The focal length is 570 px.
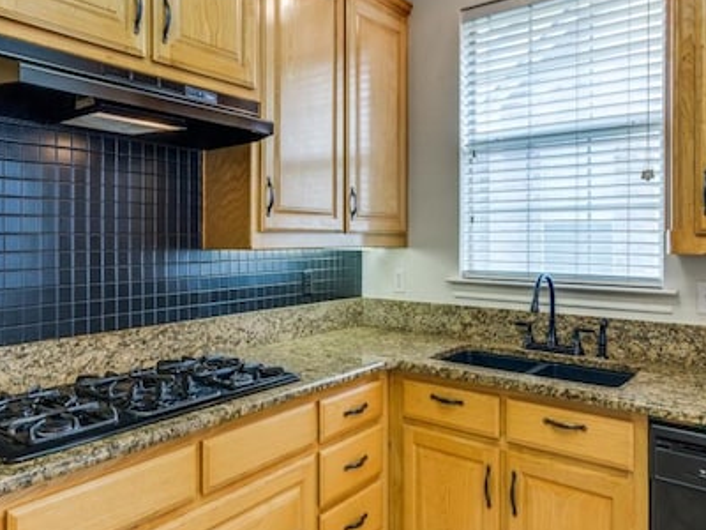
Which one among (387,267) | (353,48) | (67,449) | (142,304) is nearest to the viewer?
(67,449)

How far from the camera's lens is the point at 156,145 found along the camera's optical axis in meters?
2.03

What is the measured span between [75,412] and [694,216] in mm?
1836

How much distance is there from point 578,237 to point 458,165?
25.1 inches

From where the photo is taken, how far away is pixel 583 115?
7.52ft

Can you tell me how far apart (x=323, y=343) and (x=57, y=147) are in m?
1.27

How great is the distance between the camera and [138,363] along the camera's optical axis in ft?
6.47

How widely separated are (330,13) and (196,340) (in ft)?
4.59

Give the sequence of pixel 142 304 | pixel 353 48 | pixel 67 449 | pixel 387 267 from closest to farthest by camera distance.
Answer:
pixel 67 449
pixel 142 304
pixel 353 48
pixel 387 267

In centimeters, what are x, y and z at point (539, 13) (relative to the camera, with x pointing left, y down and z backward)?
(-80, -108, -237)

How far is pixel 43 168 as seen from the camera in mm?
1722

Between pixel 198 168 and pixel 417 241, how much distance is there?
3.69 ft

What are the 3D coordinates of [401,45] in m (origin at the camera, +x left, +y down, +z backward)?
(-0.24, -1.07, -2.71)

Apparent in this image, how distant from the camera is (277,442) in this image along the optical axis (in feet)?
5.58

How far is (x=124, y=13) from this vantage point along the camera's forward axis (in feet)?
4.93

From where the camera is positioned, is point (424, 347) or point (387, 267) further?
point (387, 267)

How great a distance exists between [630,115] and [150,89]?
1768 millimetres

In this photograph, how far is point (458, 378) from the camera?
1991 mm

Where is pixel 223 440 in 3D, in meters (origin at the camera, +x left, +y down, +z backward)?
(0.34, 0.46, -1.54)

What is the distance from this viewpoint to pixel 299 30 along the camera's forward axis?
83.5 inches

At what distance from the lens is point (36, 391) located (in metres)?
1.63

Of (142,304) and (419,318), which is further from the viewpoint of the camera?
(419,318)
